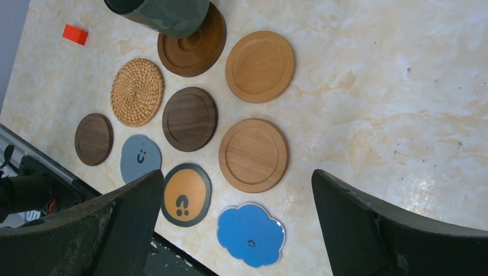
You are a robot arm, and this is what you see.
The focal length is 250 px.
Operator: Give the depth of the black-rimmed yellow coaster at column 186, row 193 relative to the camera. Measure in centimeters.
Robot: 34.3
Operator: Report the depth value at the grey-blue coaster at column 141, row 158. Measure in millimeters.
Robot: 377
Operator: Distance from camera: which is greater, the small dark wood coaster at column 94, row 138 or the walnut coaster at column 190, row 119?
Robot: small dark wood coaster
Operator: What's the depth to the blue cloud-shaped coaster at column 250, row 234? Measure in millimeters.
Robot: 302
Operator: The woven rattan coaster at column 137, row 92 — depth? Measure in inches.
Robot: 15.1
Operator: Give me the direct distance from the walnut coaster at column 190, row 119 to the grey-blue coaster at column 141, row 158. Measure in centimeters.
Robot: 10.6
